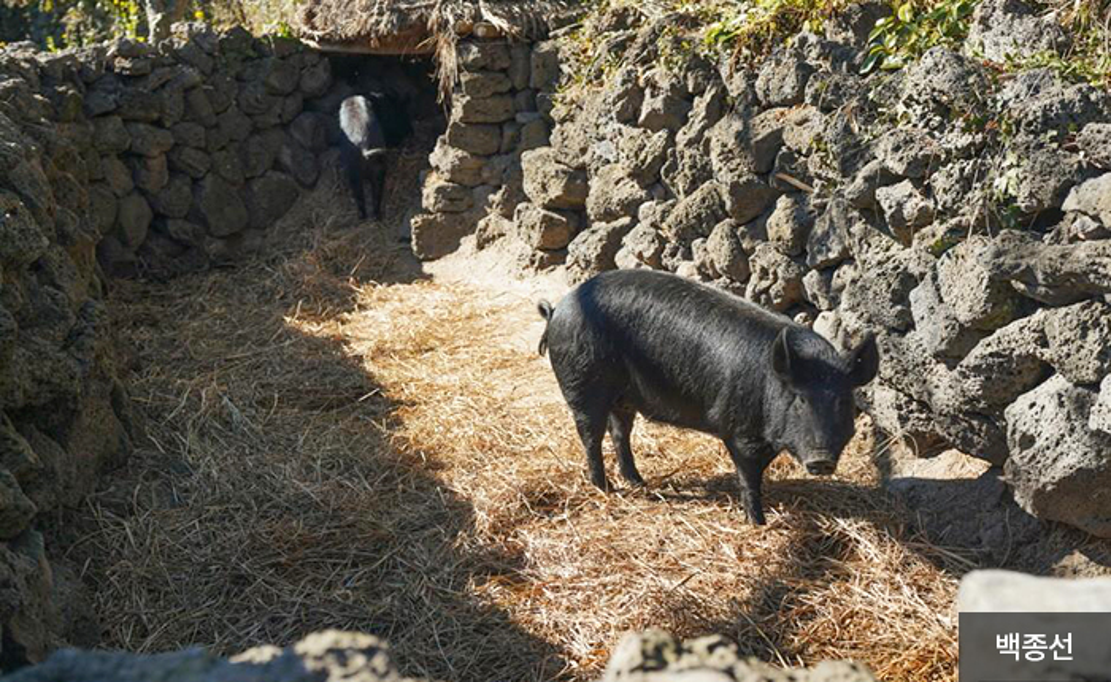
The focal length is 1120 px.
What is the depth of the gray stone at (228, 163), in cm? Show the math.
Endpoints: (229, 147), (229, 181)
Physical size ≈ 29.2 cm
Apparent size = 181 - 147 = 34 px
Depth = focal length * physical size / apparent size = 1120 * 29.2 / 34 = 961.9 cm
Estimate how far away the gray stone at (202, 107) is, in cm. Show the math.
Endpoints: (192, 89), (208, 126)
Physical size ≈ 33.2 cm
Apparent size = sqrt((208 - 192)^2 + (126 - 89)^2) = 40 px
Depth = focal length * physical size / apparent size = 1120 * 33.2 / 40 = 929.6 cm
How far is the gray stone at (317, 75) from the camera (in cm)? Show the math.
Endpoints: (318, 61), (318, 95)
Physical size ≈ 30.1 cm
Apparent size = 95 - 61 = 34 px
Depth = focal length * physical size / apparent size = 1120 * 30.1 / 34 = 991.5 cm
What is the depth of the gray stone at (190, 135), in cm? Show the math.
Endpoints: (171, 132), (206, 132)
Physical size ≈ 27.8 cm
Apparent size = 206 - 171 = 35 px
Depth = focal length * physical size / apparent size = 1120 * 27.8 / 35 = 889.6 cm
